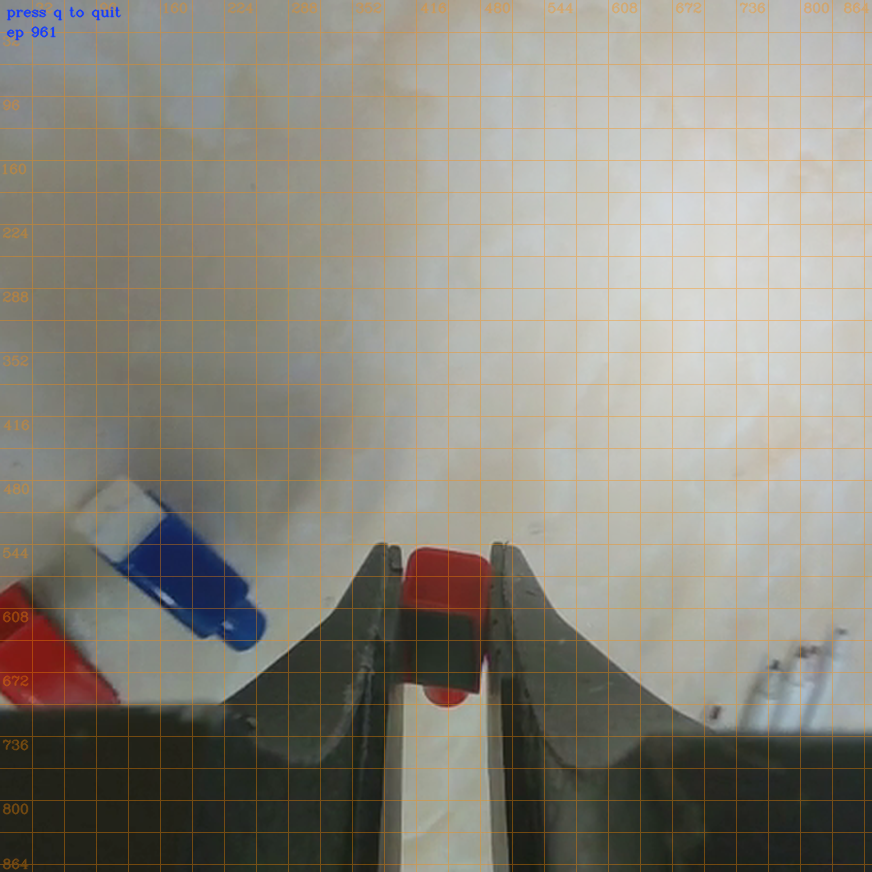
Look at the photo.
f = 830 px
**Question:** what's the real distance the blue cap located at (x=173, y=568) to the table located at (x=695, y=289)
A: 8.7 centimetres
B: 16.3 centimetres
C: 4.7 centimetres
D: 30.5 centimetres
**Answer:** B: 16.3 centimetres

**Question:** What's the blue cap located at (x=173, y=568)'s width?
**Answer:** 1.3 centimetres

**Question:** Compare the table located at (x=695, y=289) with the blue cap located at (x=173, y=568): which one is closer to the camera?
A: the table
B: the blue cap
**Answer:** B: the blue cap

